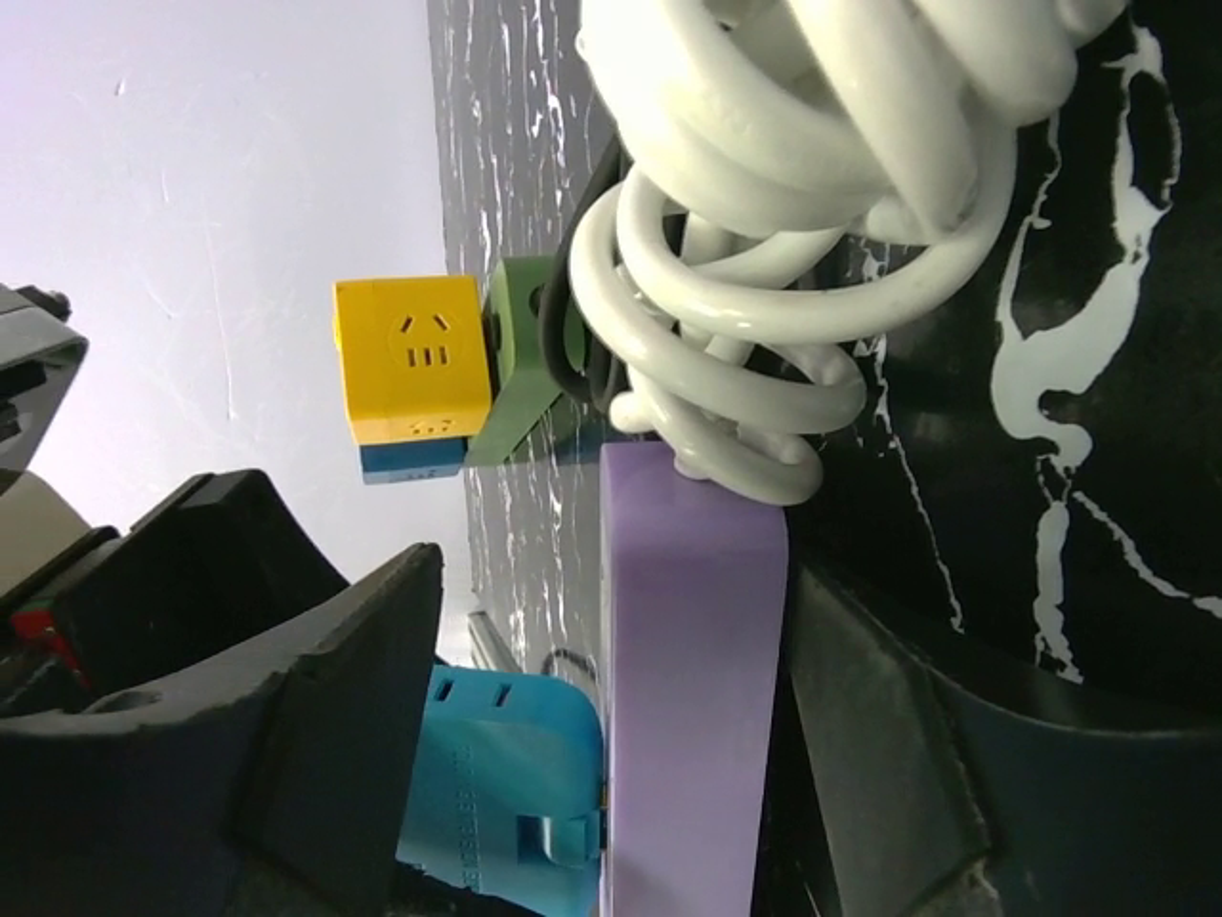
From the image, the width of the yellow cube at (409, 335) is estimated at 0.058m.
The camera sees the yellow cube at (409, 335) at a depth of 0.307m.
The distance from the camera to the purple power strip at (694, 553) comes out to 0.127m.
